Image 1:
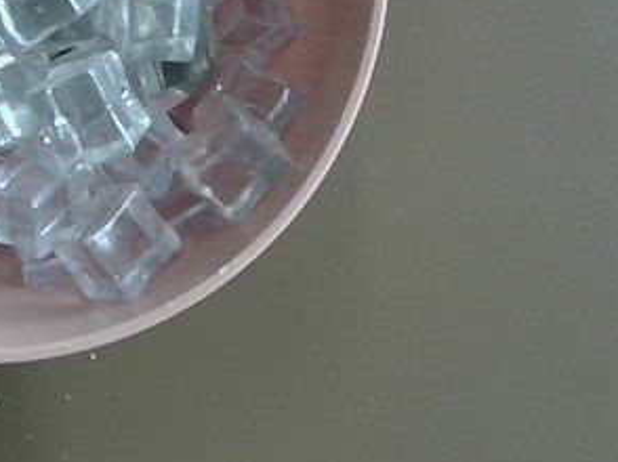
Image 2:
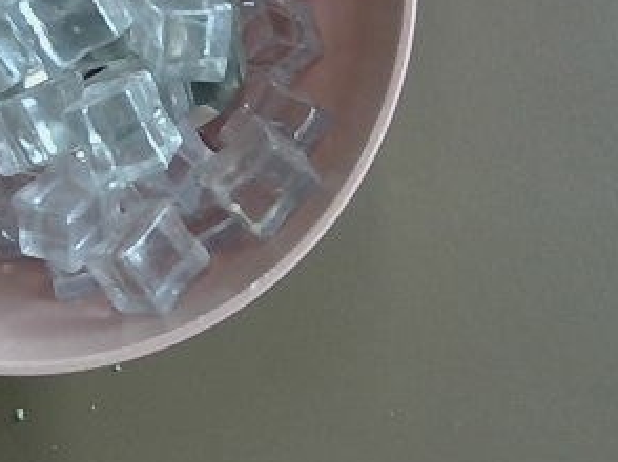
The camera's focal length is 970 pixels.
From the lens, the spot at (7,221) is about 0.275 metres away.
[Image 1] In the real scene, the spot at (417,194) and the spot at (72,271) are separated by 0.135 metres, point to point.
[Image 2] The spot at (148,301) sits 0.259 metres from the camera.
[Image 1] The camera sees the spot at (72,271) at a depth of 0.256 metres.
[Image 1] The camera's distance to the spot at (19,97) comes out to 0.240 metres.
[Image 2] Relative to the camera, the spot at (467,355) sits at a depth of 0.354 metres.
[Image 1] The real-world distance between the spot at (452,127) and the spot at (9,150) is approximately 0.160 metres.
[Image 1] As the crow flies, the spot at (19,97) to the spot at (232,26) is 0.074 metres.
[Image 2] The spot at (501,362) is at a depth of 0.356 metres.
